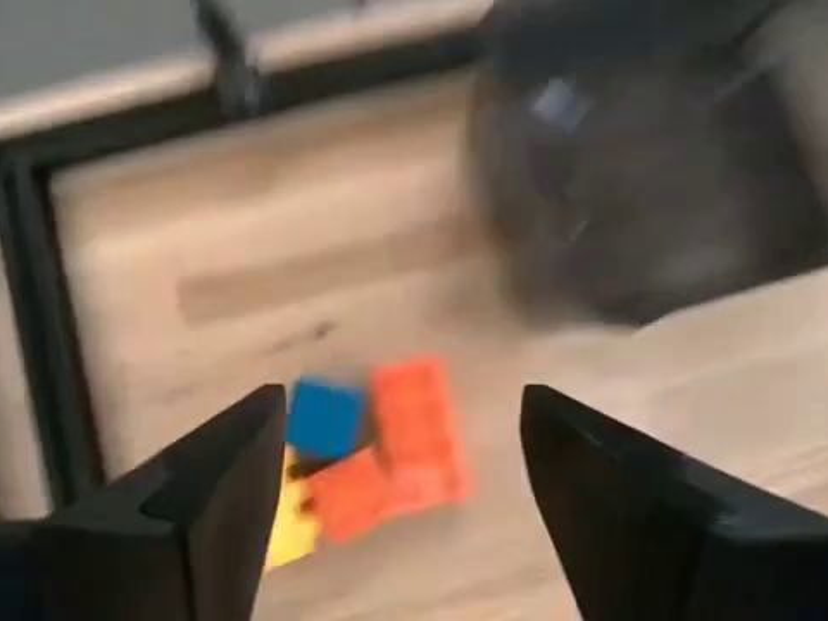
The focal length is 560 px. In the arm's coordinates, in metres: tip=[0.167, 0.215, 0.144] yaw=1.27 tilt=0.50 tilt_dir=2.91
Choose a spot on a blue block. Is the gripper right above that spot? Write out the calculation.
Blue block: at (326, 407)
Going straight down, the gripper lands at: (395, 406)
Offset right in the image ≈ -0.029 m
Offset up in the image ≈ -0.001 m
Image right, in the arm's axes = (cos(yaw), sin(yaw)) = (cos(1.27), sin(1.27)) = (0.296, 0.955)
Image up, in the arm's axes = (-sin(yaw), cos(yaw)) = (-0.955, 0.296)
Move = offset right × image right + offset up × image up = -0.029 × (0.296, 0.955) + (-0.001) × (-0.955, 0.296) = (-0.008, -0.028) m
Goal = tip + move = (0.167, 0.215) + (-0.008, -0.028) = (0.159, 0.187) m
Distance to move = √((-0.008)² + (-0.028)²) = 0.029 m
Lined up (within 0.02 m)? 0.029 ≥ 0.02, so no
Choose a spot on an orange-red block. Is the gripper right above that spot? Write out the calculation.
Orange-red block: at (411, 395)
Going straight down, the gripper lands at: (395, 406)
Offset right in the image ≈ 0.007 m
Offset up in the image ≈ 0.005 m
Image right, in the arm's axes = (cos(yaw), sin(yaw)) = (cos(1.27), sin(1.27)) = (0.296, 0.955)
Image up, in the arm's axes = (-sin(yaw), cos(yaw)) = (-0.955, 0.296)
Move = offset right × image right + offset up × image up = 0.007 × (0.296, 0.955) + 0.005 × (-0.955, 0.296) = (-0.003, 0.008) m
Goal = tip + move = (0.167, 0.215) + (-0.003, 0.008) = (0.164, 0.223) m
Distance to move = √((-0.003)² + 0.008²) = 0.009 m
Lined up (within 0.02 m)? 0.009 < 0.02, so yes
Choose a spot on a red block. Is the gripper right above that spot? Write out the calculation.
Red block: at (349, 485)
Going straight down, the gripper lands at: (395, 406)
Offset right in the image ≈ -0.019 m
Offset up in the image ≈ -0.032 m
Image right, in the arm's axes = (cos(yaw), sin(yaw)) = (cos(1.27), sin(1.27)) = (0.296, 0.955)
Image up, in the arm's axes = (-sin(yaw), cos(yaw)) = (-0.955, 0.296)
Move = offset right × image right + offset up × image up = -0.019 × (0.296, 0.955) + (-0.032) × (-0.955, 0.296) = (0.025, -0.028) m
Goal = tip + move = (0.167, 0.215) + (0.025, -0.028) = (0.192, 0.187) m
Distance to move = √(0.025² + (-0.028)²) = 0.038 m
Lined up (within 0.02 m)? 0.038 ≥ 0.02, so no
